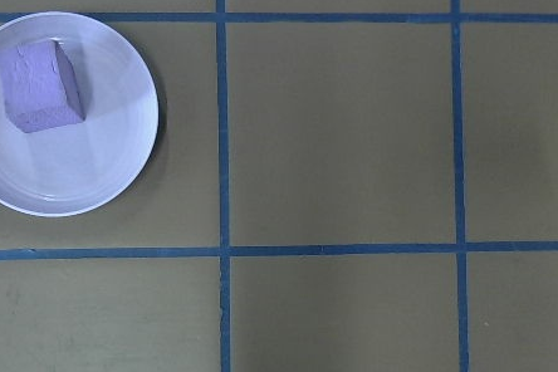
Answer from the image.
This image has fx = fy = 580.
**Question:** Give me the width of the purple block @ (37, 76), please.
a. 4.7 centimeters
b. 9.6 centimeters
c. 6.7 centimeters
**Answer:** c.

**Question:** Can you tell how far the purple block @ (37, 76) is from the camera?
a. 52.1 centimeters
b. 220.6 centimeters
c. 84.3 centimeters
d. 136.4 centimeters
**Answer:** a.

